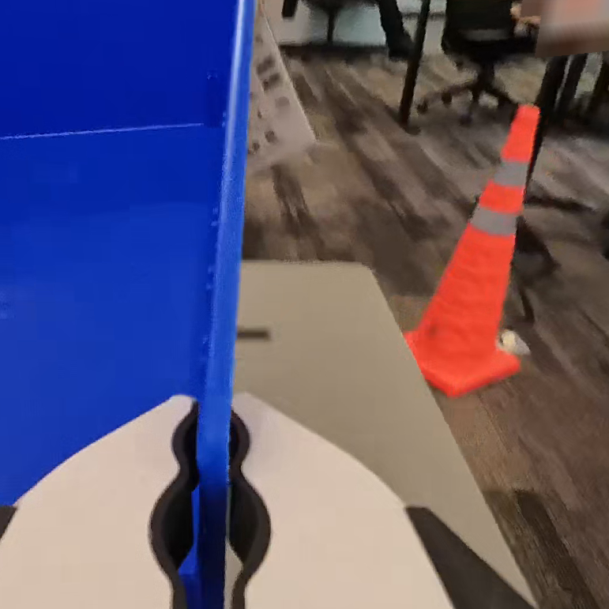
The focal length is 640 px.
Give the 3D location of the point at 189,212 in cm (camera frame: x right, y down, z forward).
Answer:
(-5.3, -3.7, 29.6)

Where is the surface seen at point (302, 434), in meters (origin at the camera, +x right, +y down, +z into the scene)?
(-0.001, 0.024, 0.110)

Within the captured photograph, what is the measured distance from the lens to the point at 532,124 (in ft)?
5.835

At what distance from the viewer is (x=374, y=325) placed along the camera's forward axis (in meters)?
0.673

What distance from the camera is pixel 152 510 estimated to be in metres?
0.087

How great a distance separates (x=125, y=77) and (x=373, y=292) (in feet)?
1.494

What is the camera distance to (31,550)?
7.7 centimetres

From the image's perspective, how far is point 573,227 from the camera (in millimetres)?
3182

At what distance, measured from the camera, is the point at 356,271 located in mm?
791

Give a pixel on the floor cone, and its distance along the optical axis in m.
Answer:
(477, 266), 1.844 m

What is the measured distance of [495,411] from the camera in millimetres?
1836

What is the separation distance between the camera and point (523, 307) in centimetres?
241.1
